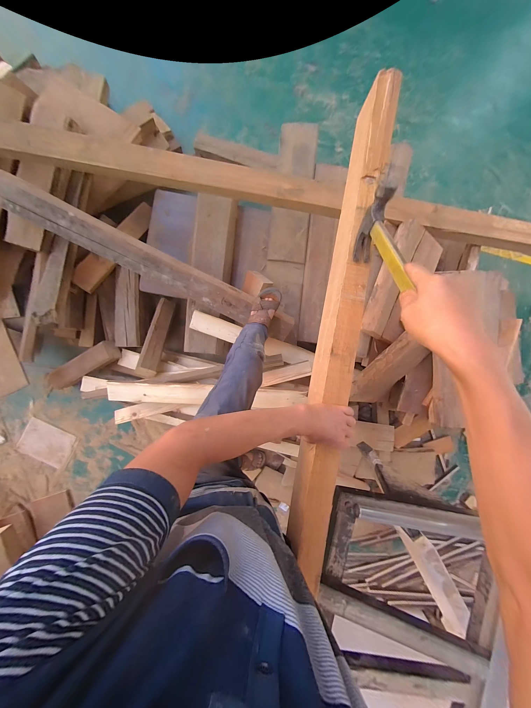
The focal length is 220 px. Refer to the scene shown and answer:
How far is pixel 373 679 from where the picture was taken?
655mm

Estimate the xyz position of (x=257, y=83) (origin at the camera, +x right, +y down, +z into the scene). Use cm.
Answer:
(-4.9, -169.5, 139.8)

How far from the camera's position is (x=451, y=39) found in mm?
1518

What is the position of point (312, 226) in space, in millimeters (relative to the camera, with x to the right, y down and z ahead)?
(249, -681, 1188)

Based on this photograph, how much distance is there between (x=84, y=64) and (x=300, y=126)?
4.361 feet

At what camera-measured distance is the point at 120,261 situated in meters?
0.933

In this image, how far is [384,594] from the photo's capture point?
4.834 feet

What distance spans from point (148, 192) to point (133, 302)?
1.989 ft

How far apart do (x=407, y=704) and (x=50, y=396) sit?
7.265 feet

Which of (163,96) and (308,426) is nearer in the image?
(308,426)

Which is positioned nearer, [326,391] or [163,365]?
[326,391]

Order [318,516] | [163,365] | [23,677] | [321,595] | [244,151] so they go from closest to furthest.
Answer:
[23,677] → [318,516] → [321,595] → [163,365] → [244,151]

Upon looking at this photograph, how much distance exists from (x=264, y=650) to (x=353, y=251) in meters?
0.611

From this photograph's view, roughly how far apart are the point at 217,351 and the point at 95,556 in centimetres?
102.5

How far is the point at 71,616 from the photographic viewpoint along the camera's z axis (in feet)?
0.476

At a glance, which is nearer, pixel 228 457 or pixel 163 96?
pixel 228 457

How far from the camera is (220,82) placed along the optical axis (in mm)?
1338

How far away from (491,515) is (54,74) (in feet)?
7.281

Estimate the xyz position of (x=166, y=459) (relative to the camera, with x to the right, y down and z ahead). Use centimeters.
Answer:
(-12.0, 12.8, 27.0)

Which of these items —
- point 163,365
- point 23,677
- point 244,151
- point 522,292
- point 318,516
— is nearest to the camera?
point 23,677

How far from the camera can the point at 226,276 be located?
1.195 metres

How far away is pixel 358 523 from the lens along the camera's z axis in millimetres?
1420

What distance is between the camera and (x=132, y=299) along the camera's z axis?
3.835 feet
